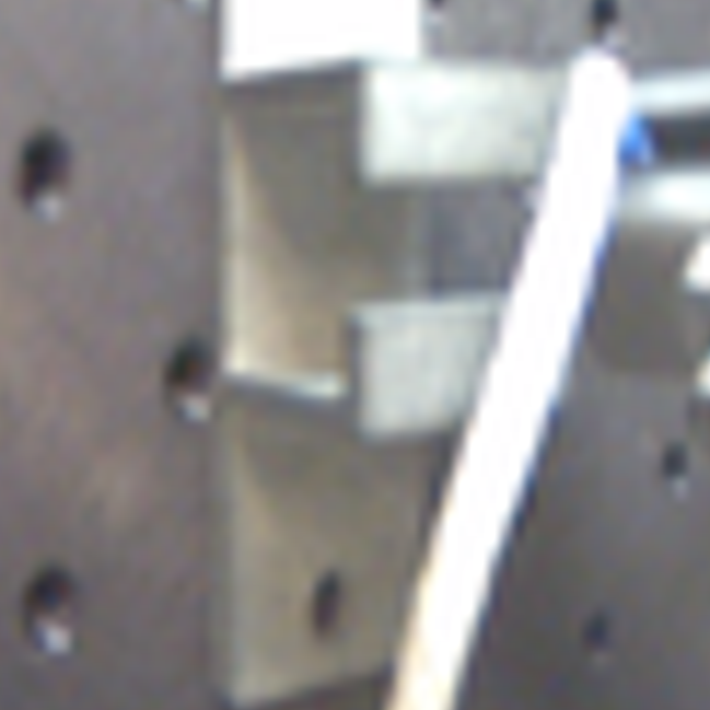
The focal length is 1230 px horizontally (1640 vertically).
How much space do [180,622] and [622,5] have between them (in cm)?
9.1

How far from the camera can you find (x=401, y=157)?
11.2 centimetres

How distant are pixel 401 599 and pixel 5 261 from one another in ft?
0.189

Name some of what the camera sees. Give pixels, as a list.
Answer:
- cable (506, 459)

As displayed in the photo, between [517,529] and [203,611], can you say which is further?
[517,529]

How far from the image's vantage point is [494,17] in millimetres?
154

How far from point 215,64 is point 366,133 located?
2.7 cm

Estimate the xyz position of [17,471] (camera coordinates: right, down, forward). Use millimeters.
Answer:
(-33, 9, 119)

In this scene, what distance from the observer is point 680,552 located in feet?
0.611

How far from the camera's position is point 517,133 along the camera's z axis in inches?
4.75

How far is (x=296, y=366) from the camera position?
0.441 feet

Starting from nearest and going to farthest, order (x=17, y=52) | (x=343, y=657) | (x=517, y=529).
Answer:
(x=17, y=52) → (x=343, y=657) → (x=517, y=529)

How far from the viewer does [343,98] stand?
0.111 metres

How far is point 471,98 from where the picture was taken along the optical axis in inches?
4.59

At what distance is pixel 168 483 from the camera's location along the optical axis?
13.0 centimetres

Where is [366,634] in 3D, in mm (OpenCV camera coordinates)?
(1, 25, 144)

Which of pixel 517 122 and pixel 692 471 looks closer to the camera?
pixel 517 122

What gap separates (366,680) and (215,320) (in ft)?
0.133
